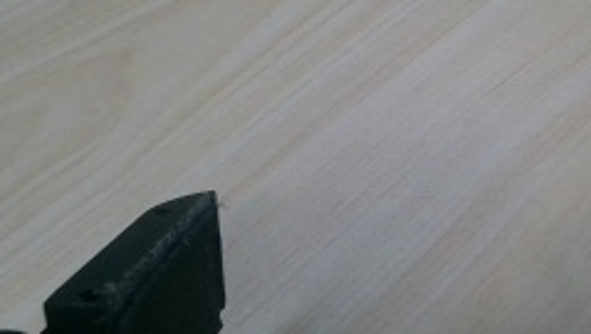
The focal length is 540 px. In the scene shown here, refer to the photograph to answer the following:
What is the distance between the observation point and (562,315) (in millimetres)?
115

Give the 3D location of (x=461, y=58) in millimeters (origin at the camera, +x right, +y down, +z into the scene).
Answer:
(50, -33, 158)

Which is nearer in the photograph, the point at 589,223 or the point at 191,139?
the point at 589,223

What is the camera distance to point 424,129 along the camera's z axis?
14.7cm

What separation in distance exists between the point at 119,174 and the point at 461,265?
0.093 m

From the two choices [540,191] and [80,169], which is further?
[80,169]

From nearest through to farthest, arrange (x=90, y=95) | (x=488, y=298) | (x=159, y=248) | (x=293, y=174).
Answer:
(x=159, y=248)
(x=488, y=298)
(x=293, y=174)
(x=90, y=95)

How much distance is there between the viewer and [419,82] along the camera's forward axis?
0.156 m

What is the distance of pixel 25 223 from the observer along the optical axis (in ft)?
0.488

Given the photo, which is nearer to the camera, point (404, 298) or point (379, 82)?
point (404, 298)

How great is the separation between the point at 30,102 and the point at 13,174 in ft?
0.080

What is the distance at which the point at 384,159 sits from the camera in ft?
0.471

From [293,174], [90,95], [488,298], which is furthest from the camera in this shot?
[90,95]

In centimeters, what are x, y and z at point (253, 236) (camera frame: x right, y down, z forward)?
(-1.0, 1.7, 13.7)

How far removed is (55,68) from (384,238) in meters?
0.114

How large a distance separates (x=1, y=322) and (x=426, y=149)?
4.38 inches

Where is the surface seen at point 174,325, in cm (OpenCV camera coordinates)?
(-1.7, 2.3, 7.9)

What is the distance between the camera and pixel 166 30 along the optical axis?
0.180 m

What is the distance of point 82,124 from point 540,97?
13.1cm

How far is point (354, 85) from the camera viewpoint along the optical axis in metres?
0.158

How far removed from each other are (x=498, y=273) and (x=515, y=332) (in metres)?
0.014

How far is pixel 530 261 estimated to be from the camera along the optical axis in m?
0.123

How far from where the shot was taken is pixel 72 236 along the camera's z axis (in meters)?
0.145
